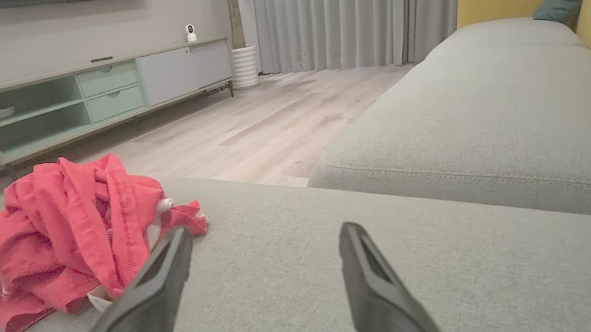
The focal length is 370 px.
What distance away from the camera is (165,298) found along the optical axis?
3.13 inches

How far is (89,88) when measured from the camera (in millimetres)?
2128

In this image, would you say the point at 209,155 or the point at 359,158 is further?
the point at 209,155

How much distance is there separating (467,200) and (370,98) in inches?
81.23

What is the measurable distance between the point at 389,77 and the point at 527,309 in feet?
10.077

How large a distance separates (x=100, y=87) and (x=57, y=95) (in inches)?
9.63

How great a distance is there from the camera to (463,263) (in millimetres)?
283

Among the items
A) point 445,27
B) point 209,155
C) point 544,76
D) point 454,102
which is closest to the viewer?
point 454,102

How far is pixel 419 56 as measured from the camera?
364.8 cm

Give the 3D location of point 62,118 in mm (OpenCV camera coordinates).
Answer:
(-1383, -287, 2093)

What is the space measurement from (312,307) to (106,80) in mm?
2382

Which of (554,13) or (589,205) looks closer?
(589,205)

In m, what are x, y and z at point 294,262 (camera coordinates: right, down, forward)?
(-0.001, 0.083, 0.307)

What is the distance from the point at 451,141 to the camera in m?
0.605

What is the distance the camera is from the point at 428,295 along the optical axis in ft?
0.831

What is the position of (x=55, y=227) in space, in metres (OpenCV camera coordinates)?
(-0.211, 0.053, 0.299)

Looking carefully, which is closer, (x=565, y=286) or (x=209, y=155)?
(x=565, y=286)

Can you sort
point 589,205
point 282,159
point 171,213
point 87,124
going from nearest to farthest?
point 171,213
point 589,205
point 282,159
point 87,124

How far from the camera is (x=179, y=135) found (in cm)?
231.2

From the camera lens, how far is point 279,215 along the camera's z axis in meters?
0.398

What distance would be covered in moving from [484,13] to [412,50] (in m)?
1.129

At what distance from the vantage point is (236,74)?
139.94 inches

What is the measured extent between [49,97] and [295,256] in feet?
7.386
